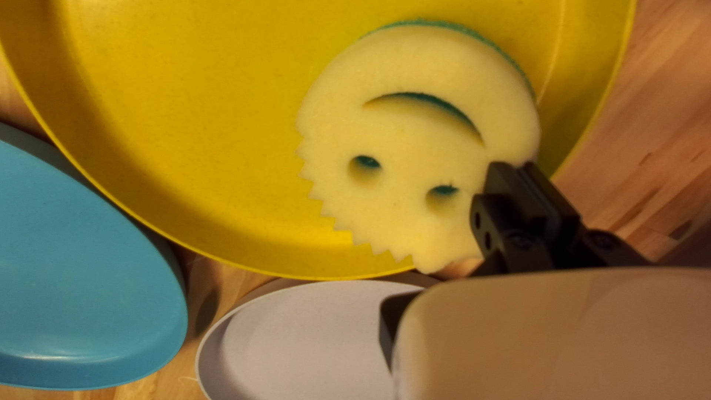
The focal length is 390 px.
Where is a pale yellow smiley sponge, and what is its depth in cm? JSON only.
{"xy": [400, 140], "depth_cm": 15.6}
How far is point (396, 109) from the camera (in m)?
0.15
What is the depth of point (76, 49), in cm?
17.4
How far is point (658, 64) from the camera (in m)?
0.18
